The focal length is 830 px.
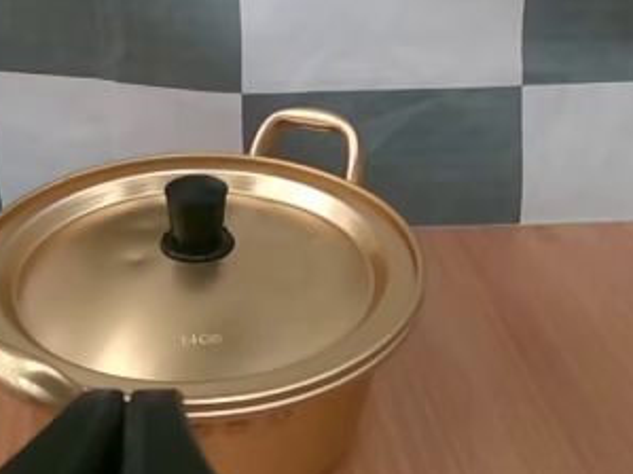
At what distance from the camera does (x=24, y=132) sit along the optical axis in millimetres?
466

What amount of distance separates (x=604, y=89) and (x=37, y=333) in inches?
13.56

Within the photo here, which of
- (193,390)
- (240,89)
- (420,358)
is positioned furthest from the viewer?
(240,89)

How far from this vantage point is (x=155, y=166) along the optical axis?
370 millimetres

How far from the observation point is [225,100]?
0.441 meters

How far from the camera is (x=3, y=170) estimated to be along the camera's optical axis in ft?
1.581

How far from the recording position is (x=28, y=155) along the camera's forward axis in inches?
18.66

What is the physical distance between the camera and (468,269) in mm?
439

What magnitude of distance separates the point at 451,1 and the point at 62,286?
0.880 feet

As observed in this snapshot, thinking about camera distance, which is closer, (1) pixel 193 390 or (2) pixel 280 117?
(1) pixel 193 390

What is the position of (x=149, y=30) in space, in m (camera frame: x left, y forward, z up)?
(0.090, 0.431, 0.110)

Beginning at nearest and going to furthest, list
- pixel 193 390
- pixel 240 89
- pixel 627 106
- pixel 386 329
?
1. pixel 193 390
2. pixel 386 329
3. pixel 240 89
4. pixel 627 106

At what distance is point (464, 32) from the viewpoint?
0.455 m

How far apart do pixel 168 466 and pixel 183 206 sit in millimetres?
202

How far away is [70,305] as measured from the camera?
0.282 metres

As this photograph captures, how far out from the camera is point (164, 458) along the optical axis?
9.5cm

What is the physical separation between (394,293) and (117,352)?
0.097m

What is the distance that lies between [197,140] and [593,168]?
224 mm

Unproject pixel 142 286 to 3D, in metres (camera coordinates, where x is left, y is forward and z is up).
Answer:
(0.061, 0.283, -0.017)

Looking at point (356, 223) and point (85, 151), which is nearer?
point (356, 223)

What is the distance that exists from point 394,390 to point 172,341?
0.402ft

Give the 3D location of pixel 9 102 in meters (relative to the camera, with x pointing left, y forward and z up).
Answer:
(0.177, 0.458, 0.078)

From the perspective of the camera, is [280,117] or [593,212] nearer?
[280,117]
